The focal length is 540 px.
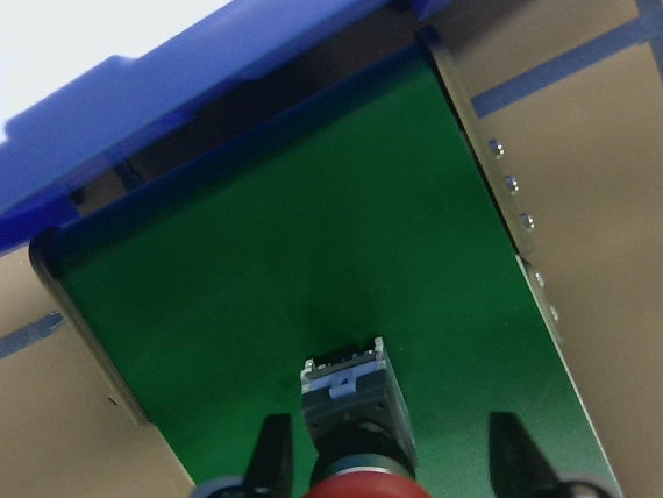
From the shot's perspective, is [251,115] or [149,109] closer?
[149,109]

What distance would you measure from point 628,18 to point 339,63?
0.396 ft

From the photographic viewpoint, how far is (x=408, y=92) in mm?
177

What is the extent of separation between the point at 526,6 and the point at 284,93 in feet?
0.351

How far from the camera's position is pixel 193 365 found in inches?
8.12

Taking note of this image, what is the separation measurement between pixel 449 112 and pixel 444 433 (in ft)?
0.401

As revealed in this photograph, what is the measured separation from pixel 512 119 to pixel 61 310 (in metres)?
0.197

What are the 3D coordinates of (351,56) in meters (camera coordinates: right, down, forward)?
(0.009, -0.082, 0.229)

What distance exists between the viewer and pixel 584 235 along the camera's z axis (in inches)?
9.59

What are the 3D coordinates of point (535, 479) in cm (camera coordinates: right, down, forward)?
(4.9, 5.6, 12.8)

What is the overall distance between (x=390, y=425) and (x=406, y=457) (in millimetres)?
11

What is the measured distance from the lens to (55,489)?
0.990ft

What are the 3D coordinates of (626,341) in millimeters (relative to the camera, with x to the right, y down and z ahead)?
(143, 45, 257)

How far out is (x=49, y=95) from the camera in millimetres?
111

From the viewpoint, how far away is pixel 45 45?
0.660 ft

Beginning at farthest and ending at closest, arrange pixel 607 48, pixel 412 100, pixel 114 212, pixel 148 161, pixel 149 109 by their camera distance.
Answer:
pixel 148 161
pixel 607 48
pixel 114 212
pixel 412 100
pixel 149 109

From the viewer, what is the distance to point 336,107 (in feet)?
0.591

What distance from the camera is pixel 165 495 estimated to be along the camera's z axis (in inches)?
11.72

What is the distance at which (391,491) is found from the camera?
13.4 centimetres

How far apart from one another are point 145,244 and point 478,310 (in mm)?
123

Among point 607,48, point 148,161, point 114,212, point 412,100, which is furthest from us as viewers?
point 148,161

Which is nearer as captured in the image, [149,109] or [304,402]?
[149,109]
